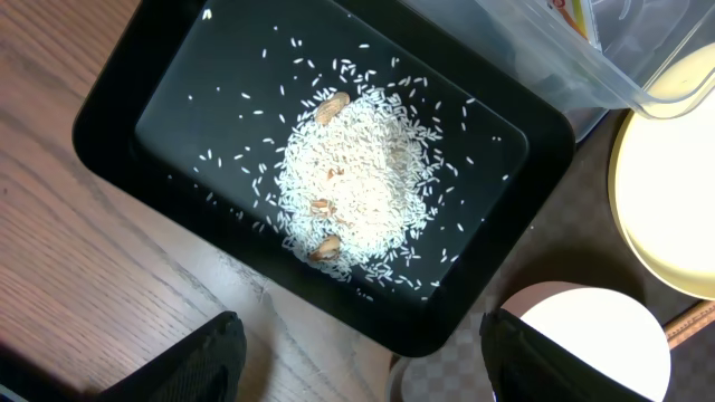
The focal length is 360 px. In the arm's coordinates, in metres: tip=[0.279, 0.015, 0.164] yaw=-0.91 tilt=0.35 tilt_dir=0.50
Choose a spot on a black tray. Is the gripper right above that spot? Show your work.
Black tray: at (142, 139)
Going straight down, the gripper lands at: (345, 223)
Gap right in the picture ~ -0.144 m
Gap up in the picture ~ 0.059 m
Picture right, in the arm's axes = (cos(yaw), sin(yaw)) = (cos(-0.91), sin(-0.91)) = (0.614, -0.790)
Picture up, in the arm's axes = (-sin(yaw), cos(yaw)) = (0.790, 0.614)
Move = gap right * picture right + gap up * picture up = -0.144 * (0.614, -0.790) + 0.059 * (0.790, 0.614) = (-0.042, 0.150) m
Target = tip + move = (0.279, 0.015) + (-0.042, 0.150) = (0.237, 0.165) m
Length of the move = sqrt((-0.042)**2 + 0.150**2) = 0.156 m
Lined up (within 0.02 m)? 0.156 >= 0.02, so no
